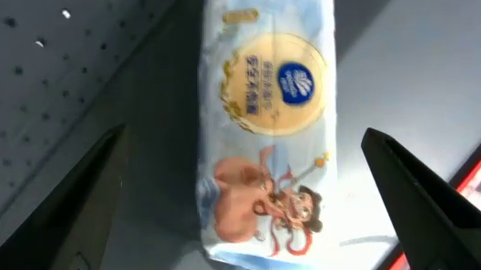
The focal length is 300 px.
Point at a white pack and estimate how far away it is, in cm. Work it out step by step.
Pixel: (266, 174)
Opposite edges: (200, 127), (335, 127)
Size in pixels = 335 − 200 = 135 px
Actual size ≈ 7.4 cm
Depth = focal length × actual size / size in pixels = 300 × 7.4 / 135 = 16.4 cm
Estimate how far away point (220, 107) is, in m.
0.164
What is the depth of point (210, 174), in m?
0.169
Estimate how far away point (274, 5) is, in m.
0.162
